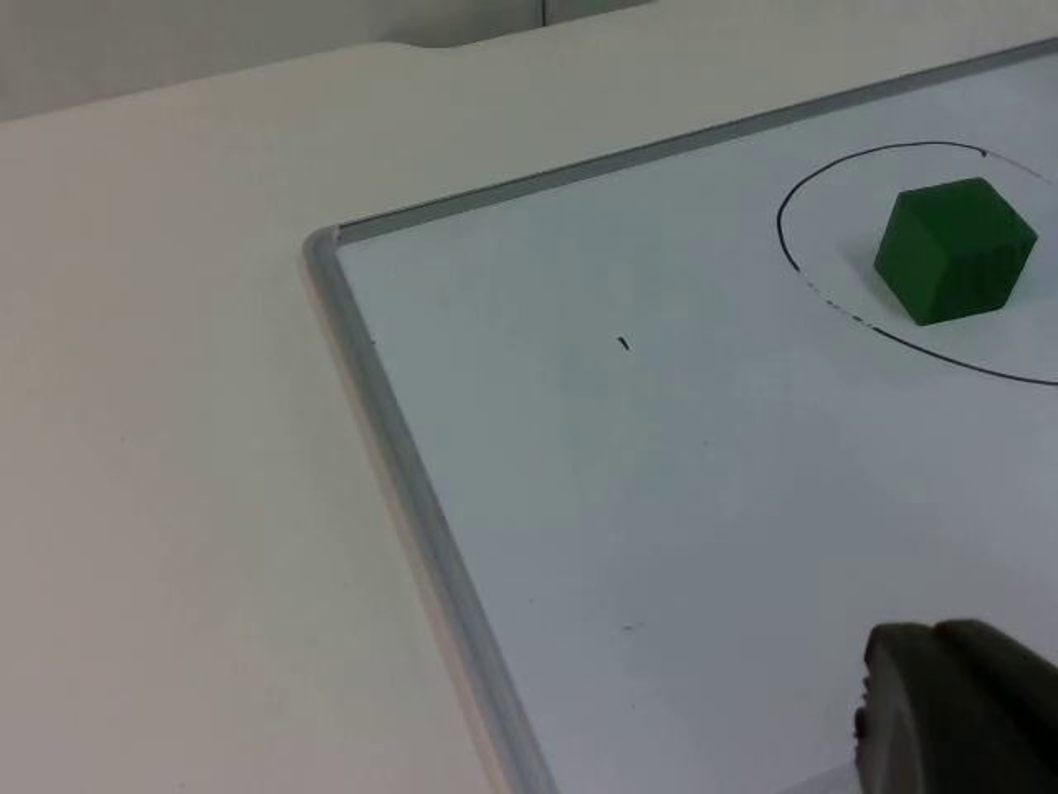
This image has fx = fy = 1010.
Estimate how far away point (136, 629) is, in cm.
42.2
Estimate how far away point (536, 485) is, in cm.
46.6
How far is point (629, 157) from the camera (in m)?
0.63
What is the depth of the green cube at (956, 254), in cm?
51.3
